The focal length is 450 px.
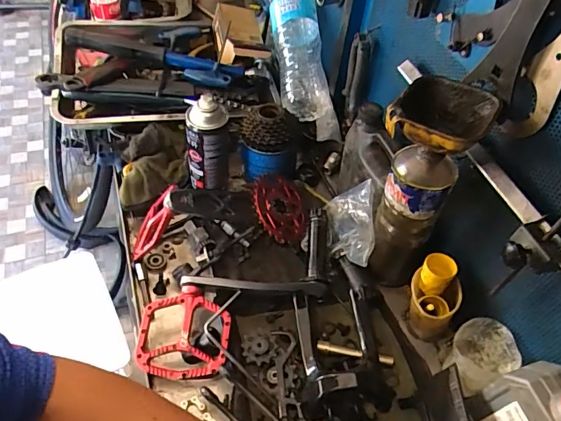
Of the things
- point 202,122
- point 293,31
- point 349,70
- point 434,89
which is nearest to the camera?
point 434,89

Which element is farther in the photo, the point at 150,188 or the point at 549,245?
the point at 150,188

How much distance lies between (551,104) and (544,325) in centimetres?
23.7

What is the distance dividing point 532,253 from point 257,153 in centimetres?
42.9

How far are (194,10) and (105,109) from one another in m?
0.50

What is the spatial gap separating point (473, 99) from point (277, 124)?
0.32 m

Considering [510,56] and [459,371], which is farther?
[459,371]

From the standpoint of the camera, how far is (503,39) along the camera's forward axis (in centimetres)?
43.5

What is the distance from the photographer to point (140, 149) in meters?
0.73

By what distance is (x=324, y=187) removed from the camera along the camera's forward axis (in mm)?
801

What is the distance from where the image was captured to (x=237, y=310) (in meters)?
0.61

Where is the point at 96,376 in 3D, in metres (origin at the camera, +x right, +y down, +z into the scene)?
(-0.152, 0.137, 0.368)

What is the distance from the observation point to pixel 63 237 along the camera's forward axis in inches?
65.99

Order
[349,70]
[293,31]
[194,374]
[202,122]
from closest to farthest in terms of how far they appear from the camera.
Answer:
[194,374] → [202,122] → [349,70] → [293,31]

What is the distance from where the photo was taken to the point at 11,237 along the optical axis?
5.604ft

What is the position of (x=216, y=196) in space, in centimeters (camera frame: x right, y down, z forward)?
(-9.4, -2.1, 65.3)

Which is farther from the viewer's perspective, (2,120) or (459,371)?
(2,120)

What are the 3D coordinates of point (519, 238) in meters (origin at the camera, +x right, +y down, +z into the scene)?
(0.231, 0.027, 0.432)

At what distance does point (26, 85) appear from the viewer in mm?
2231

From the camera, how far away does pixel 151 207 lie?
27.79 inches

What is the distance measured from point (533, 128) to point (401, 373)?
0.34m

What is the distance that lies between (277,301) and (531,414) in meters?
0.33

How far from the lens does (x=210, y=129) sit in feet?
2.16
